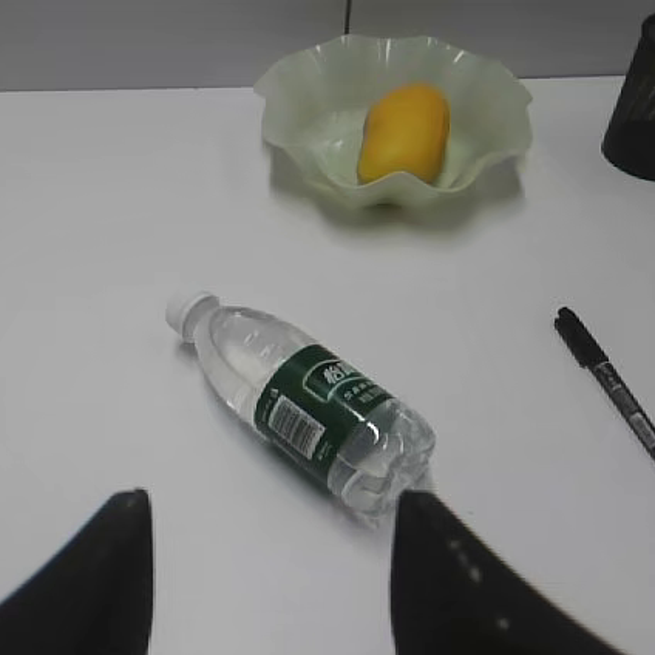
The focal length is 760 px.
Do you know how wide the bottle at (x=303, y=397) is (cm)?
5.7 cm.
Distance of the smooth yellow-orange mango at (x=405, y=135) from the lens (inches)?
21.9 in.
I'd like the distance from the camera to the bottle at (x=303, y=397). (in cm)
38.4 cm.
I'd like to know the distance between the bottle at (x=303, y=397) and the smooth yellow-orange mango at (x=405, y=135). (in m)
0.264 m.
